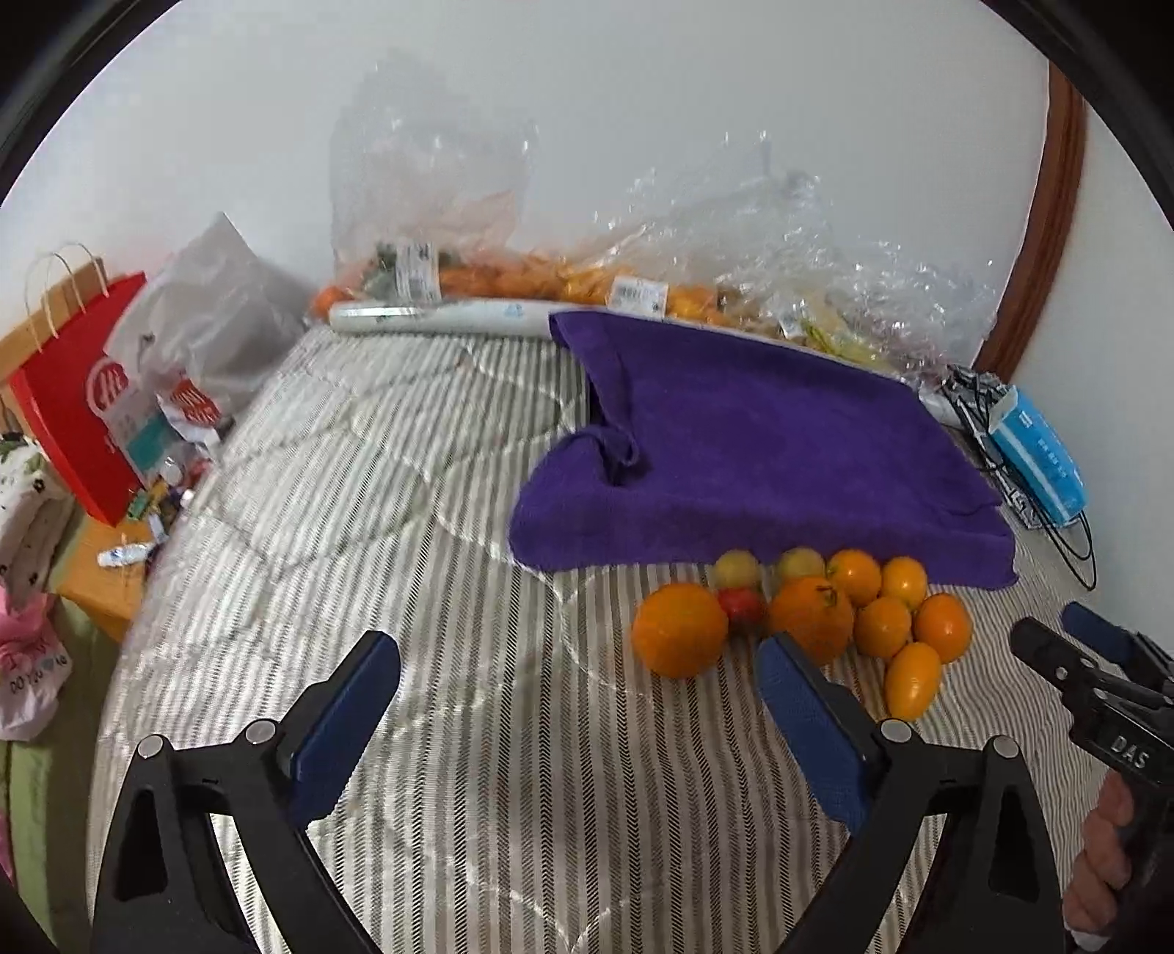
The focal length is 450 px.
Side to side, the width of the orange at (x=679, y=627) is about 0.04 m.
From the lens, the orange at (x=679, y=627) is about 0.17 m away.
Measured from the camera, the farther of the red fruit at (x=743, y=604) and the purple towel at (x=715, y=445) is the purple towel.
